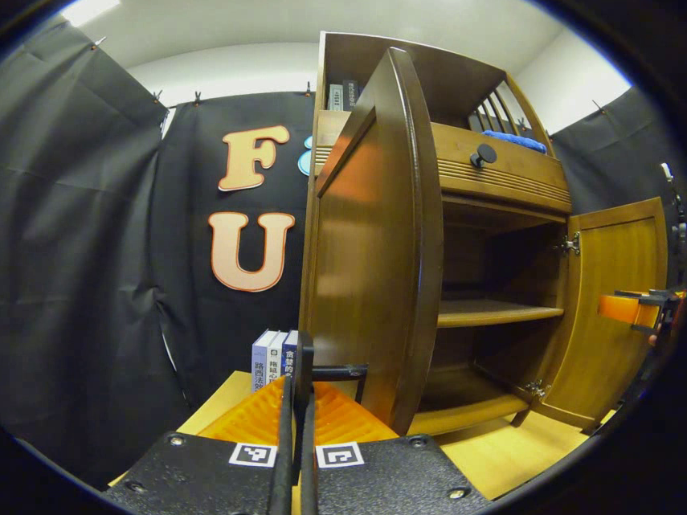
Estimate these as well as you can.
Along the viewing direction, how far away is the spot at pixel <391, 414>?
10.3 cm
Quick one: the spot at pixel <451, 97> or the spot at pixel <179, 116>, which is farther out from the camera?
The spot at pixel <179, 116>
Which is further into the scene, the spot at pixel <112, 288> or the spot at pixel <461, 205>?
The spot at pixel <112, 288>
